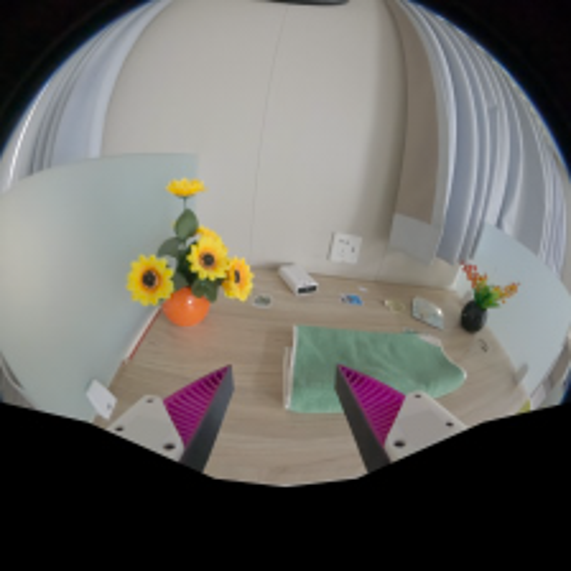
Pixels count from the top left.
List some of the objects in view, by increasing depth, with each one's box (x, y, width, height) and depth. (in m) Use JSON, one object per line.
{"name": "yellow sunflower", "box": [127, 255, 46, 51], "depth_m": 0.263}
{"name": "yellow sunflower", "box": [166, 178, 40, 21], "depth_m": 0.278}
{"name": "yellow sunflower", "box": [186, 237, 43, 43], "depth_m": 0.314}
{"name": "yellow sunflower", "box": [222, 257, 33, 44], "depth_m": 0.359}
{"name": "green cloth", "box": [291, 326, 173, 87], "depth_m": 0.365}
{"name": "orange vase", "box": [163, 288, 46, 38], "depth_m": 0.367}
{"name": "white power adapter", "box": [278, 265, 41, 31], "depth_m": 0.582}
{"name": "white wall socket", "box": [329, 232, 33, 31], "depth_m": 0.643}

